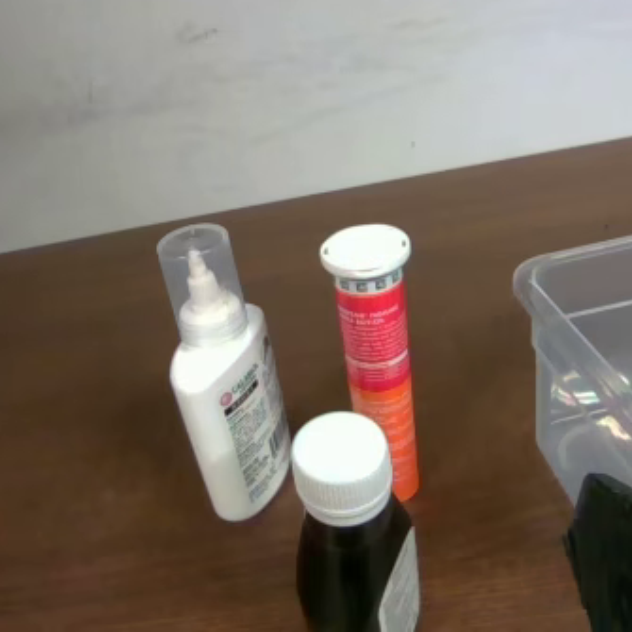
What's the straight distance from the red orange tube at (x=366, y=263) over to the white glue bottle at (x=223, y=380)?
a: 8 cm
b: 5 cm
a
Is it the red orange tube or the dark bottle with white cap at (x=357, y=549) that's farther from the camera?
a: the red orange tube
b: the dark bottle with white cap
a
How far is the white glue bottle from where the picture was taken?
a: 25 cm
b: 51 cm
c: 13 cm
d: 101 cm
a
